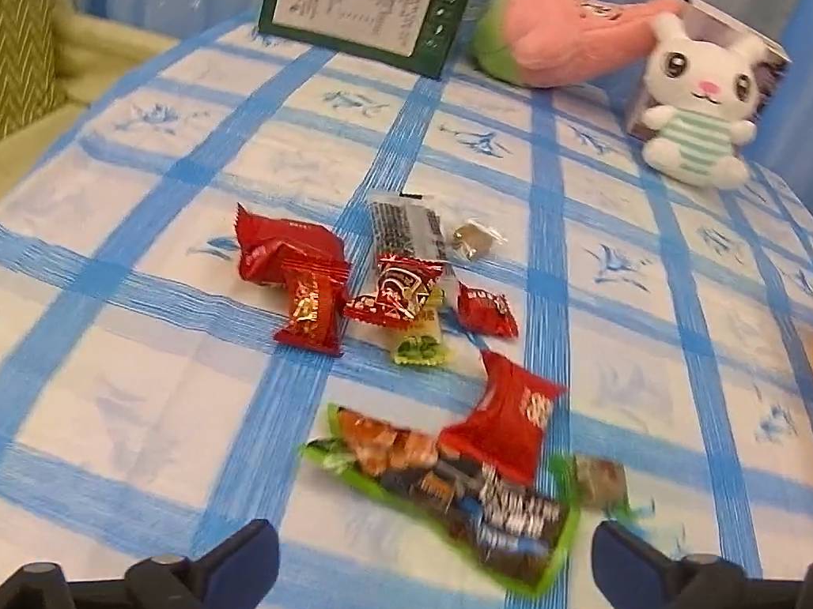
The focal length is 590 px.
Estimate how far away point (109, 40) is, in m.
0.877
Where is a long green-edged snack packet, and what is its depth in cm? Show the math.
Location: (516, 533)
Opposite edges: (319, 438), (566, 559)
Size in pixels = √((566 − 319)² + (559 − 438)²) = 275 px
Physical size ≈ 10.7 cm
Distance from the camera = focal length × physical size ÷ size in pixels = 590 × 10.7 ÷ 275 = 23.0 cm
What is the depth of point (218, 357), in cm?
25.7
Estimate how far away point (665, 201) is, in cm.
52.2
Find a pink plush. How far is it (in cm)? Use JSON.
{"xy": [538, 34], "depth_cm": 53.2}
